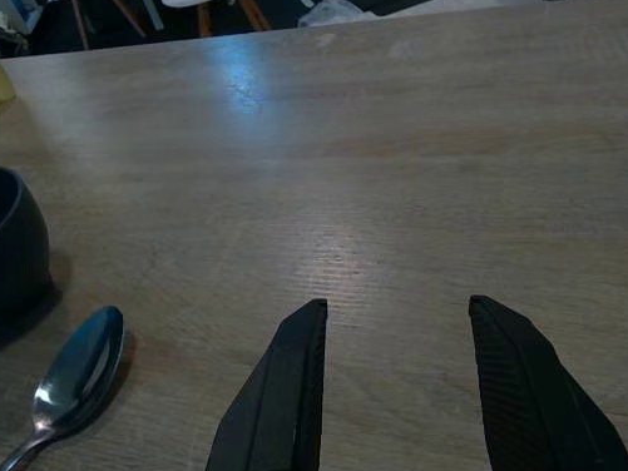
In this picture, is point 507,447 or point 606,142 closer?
point 507,447

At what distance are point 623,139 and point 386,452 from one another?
0.23 m

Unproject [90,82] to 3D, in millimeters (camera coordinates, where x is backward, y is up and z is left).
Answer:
(-595, 172, 250)

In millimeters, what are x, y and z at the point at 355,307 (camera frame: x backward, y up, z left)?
(-252, -36, -21)

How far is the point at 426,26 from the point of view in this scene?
18.93 inches

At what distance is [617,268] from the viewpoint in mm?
228

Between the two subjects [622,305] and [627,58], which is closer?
[622,305]

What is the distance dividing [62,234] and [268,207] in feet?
0.51

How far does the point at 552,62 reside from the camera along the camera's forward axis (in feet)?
1.25

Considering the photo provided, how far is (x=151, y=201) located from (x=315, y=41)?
25.1 centimetres

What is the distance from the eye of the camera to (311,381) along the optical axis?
0.261 feet

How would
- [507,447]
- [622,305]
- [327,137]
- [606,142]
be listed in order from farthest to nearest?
[327,137]
[606,142]
[622,305]
[507,447]

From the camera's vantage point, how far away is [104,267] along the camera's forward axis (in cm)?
33.1

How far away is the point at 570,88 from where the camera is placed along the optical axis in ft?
1.15

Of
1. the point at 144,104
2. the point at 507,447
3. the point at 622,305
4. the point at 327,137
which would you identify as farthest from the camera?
the point at 144,104

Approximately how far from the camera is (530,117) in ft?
1.10

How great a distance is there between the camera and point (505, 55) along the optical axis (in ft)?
1.33

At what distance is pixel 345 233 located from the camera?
0.29 meters

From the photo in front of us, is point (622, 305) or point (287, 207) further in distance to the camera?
point (287, 207)

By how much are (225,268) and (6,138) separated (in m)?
0.37

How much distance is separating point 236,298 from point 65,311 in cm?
10.9

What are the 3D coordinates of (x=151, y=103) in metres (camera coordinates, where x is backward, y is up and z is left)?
(-0.511, 0.128, 0.158)

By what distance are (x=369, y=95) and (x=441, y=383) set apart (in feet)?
0.88
